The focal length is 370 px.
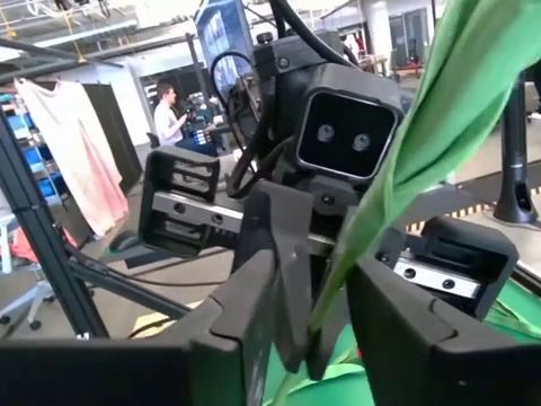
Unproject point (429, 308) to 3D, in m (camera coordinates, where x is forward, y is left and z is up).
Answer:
(0.068, -0.030, -0.020)

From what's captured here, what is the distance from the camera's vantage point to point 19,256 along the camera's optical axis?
245.9 centimetres

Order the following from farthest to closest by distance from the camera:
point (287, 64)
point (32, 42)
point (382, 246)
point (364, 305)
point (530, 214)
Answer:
point (32, 42)
point (530, 214)
point (287, 64)
point (382, 246)
point (364, 305)

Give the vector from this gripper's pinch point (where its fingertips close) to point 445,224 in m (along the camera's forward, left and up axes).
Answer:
(0.064, -0.072, 0.009)

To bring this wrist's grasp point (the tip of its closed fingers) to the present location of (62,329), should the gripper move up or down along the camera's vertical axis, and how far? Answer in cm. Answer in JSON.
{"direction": "down", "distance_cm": 83.4}

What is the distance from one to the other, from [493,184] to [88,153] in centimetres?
382.4

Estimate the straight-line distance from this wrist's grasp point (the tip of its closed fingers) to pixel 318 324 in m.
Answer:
0.023

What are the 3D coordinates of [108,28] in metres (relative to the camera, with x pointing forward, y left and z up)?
(4.875, 2.165, 2.332)

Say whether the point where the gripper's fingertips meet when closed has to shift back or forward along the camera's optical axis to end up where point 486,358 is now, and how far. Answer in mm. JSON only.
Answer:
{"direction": "back", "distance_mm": 60}

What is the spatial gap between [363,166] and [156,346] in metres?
0.172

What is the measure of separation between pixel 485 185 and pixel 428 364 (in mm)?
3608

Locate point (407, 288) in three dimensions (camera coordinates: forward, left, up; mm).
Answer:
(79, -30, -19)

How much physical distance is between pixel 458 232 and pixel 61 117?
160.69 inches

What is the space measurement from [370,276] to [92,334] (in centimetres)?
64.0

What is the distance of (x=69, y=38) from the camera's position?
4.798m

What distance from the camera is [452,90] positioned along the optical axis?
0.064 m

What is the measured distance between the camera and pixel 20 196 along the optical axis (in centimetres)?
51.9

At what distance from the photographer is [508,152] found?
2.455m

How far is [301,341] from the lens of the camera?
0.119 metres

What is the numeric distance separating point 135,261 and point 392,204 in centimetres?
101.7

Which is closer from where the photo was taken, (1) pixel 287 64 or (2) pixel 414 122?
(2) pixel 414 122

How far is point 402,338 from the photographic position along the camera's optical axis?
0.239ft

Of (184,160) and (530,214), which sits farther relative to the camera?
(530,214)

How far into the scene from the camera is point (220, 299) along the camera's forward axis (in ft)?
0.242

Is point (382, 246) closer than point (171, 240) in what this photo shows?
Yes

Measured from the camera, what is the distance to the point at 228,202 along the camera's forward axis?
0.196m

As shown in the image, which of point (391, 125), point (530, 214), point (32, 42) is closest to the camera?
point (391, 125)
